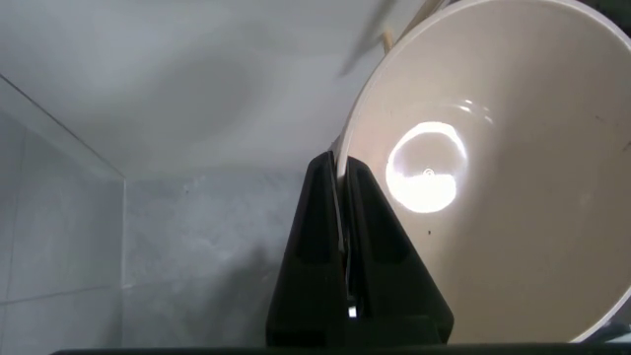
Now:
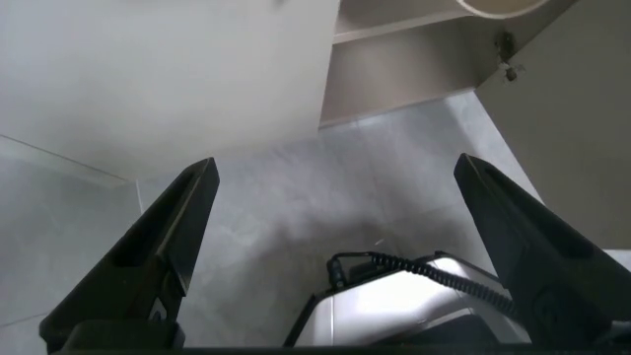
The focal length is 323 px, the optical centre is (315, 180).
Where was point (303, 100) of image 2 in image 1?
[316, 143]
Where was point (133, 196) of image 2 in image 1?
[120, 194]
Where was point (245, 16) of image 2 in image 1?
[316, 83]
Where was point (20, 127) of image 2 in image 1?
[82, 121]
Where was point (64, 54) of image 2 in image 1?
[171, 80]
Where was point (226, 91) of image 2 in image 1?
[264, 126]
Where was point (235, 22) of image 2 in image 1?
[306, 85]
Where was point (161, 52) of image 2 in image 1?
[239, 92]
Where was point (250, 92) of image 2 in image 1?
[281, 130]
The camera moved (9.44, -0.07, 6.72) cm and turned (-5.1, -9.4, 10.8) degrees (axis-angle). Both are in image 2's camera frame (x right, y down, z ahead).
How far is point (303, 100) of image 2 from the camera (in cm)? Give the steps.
Same point in image 1: (316, 143)
Lens distortion: small
Corrected for the turn = (316, 143) rotated by (5.1, 9.4, -10.8) degrees = (360, 108)
Disparity in x = 360 - 303 = 57 px
Pixels from centre = 360 - 315 = 45 px
Depth = (focal length * move right - pixels from centre * move ahead) / disparity = (323 * 9.44 - 45 * 6.72) / 57 = (3049.12 - 302.4) / 57 = 2746.72 / 57 = 48.2 cm
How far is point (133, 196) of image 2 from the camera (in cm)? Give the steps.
Same point in image 1: (120, 194)
Lens distortion: small
Corrected for the turn = (120, 194) rotated by (5.1, 9.4, -10.8) degrees = (190, 194)
Disparity in x = 190 - 133 = 57 px
Pixels from centre = 190 - 315 = -125 px
Depth = (focal length * move right - pixels from centre * move ahead) / disparity = (323 * 9.44 - (-125) * 6.72) / 57 = (3049.12 - (-840)) / 57 = 3889.12 / 57 = 68.2 cm
